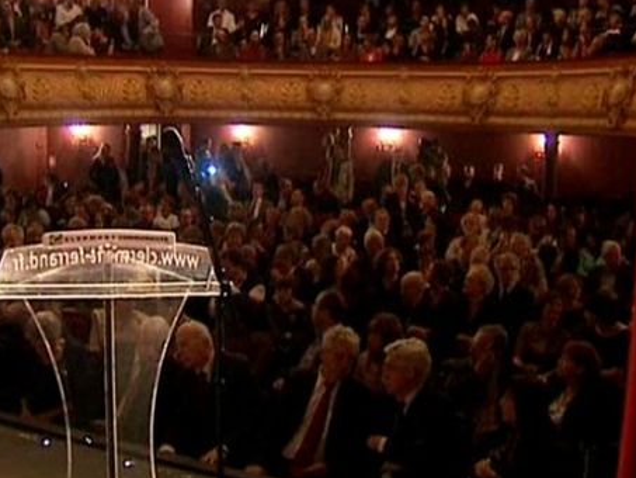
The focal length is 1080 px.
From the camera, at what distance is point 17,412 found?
469 centimetres

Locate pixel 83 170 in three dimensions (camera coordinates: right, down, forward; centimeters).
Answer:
(-353, -102, 1628)

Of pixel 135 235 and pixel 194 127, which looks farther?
pixel 194 127

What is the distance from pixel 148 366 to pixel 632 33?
9.64 m

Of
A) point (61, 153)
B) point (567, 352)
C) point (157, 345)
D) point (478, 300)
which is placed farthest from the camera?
point (61, 153)

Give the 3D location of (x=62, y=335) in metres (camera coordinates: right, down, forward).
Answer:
(-0.90, 0.34, 3.82)

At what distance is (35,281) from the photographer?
2.14 m

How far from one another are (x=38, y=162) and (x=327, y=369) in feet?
42.6

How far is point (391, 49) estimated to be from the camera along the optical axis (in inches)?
555

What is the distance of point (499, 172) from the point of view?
1541cm

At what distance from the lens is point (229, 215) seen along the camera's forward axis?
36.4 ft

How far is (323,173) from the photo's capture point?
53.5 ft

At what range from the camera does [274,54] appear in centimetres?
1471

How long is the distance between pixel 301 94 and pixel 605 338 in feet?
31.3

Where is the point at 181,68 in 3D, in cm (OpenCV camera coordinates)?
(-184, -231, 1463)

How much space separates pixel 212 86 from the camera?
1472 centimetres

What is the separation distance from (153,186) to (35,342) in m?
8.49

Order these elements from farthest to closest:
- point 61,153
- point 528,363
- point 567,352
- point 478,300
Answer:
point 61,153 → point 478,300 → point 528,363 → point 567,352

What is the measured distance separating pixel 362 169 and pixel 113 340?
1443 cm

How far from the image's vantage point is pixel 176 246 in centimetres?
227

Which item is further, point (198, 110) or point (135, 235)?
point (198, 110)

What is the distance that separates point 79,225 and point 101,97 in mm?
5865

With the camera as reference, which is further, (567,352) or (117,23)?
(117,23)
